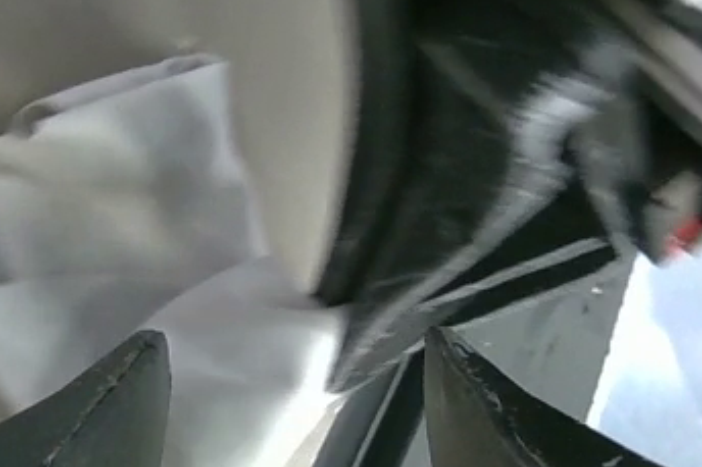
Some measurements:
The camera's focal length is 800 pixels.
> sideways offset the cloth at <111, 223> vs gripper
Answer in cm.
left 4.7 cm
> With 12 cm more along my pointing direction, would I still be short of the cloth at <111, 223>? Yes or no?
no
